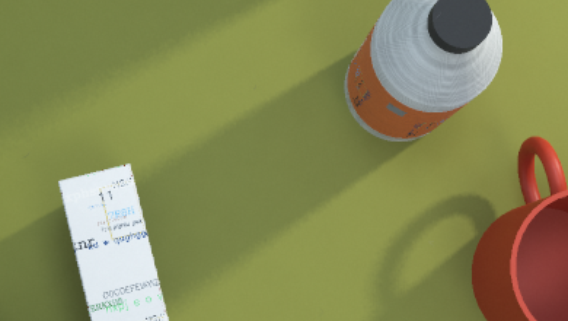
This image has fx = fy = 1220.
Prompt: Tell me the distance from the viewpoint to pixel x=481, y=41.
A) 21 cm B) 60 cm C) 30 cm D) 42 cm
Response: B

Prompt: Tell me the distance from the viewpoint to the bottle @ x=423, y=60.
A) 37 cm B) 63 cm
Response: B

Prompt: Tell me the distance from the viewpoint to pixel x=542, y=234.
A) 77 cm B) 38 cm C) 54 cm
Response: A

Prompt: Tell me the distance from the viewpoint to pixel x=455, y=273.
A) 76 cm B) 44 cm
Response: A

